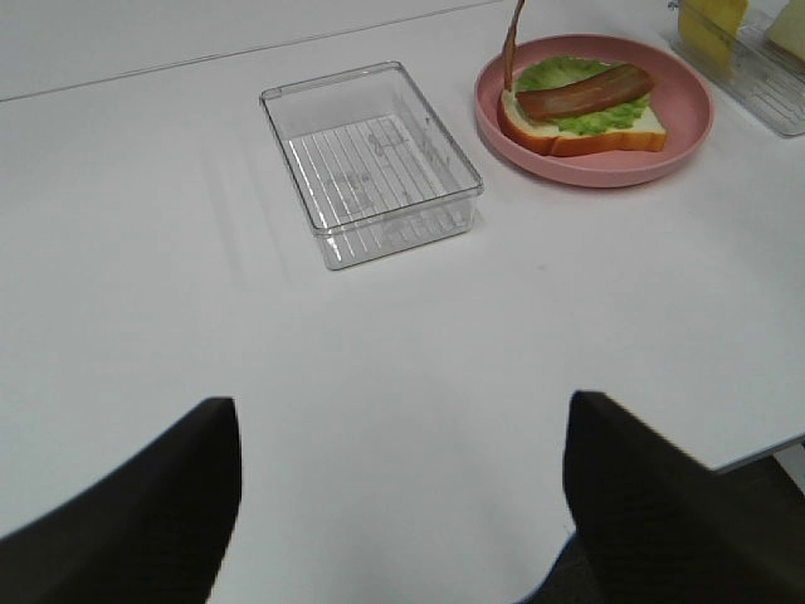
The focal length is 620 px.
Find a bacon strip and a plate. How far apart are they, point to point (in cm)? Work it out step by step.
Bacon strip: pixel (624, 82), depth ≈ 56.4 cm
Plate: pixel (681, 95), depth ≈ 58.0 cm
Gap across the image ≈ 5.8 cm
Depth gap = 58.0 − 56.4 = 1.6 cm
Straight-line distance = √(gap across the image² + depth gap²) = √(5.8² + 1.6²) = 6.0 cm
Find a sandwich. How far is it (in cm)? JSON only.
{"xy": [571, 106], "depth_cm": 54.8}
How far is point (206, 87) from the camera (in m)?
0.642
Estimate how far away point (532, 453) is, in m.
0.375
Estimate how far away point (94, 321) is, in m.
0.449
